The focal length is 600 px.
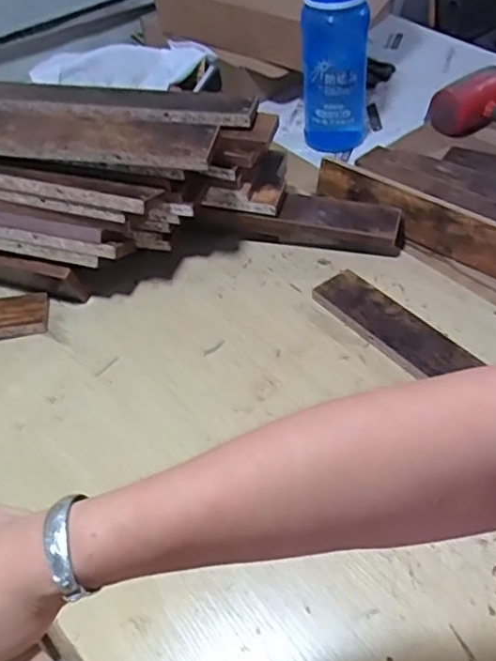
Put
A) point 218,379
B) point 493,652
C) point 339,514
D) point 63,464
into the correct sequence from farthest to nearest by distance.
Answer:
point 218,379, point 63,464, point 493,652, point 339,514

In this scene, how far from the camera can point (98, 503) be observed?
0.291 meters

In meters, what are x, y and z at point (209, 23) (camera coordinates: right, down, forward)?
(-0.069, -0.560, 1.148)

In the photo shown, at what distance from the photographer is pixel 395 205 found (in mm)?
832

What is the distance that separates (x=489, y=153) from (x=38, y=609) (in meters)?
0.952

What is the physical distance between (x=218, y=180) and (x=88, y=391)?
0.314 meters

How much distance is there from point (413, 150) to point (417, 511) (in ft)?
2.742

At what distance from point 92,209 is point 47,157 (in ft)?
0.278

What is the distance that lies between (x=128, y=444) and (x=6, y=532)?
33.7 cm

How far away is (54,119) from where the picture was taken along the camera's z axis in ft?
2.462

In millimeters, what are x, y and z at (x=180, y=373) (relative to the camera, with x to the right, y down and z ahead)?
(-77, 50, 693)

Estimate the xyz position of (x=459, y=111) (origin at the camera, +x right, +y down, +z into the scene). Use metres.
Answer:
(0.354, -0.365, 1.021)

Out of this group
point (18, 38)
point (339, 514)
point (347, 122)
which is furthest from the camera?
point (18, 38)

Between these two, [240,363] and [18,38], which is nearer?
[240,363]

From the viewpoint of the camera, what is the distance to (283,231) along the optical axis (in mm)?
824

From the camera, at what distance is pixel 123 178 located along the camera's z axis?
73.6 centimetres

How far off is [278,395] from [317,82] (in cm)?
56.9

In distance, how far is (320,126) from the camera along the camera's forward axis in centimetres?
102.9

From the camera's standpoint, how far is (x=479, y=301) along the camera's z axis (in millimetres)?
737

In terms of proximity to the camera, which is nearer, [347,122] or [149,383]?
[149,383]

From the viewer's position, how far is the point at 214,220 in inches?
33.54

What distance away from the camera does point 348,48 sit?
0.958 meters
